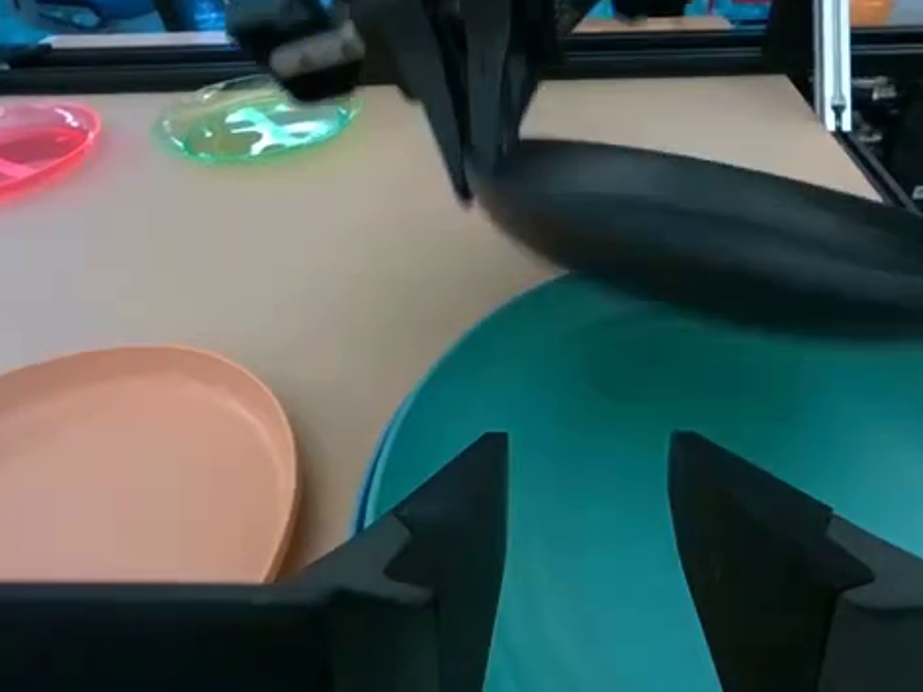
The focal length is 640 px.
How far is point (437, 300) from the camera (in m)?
0.33
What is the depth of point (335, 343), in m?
0.31
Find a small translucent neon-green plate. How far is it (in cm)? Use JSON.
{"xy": [237, 124], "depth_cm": 48.8}
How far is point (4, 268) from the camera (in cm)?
36.3
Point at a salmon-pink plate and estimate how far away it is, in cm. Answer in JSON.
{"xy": [98, 470], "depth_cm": 25.7}
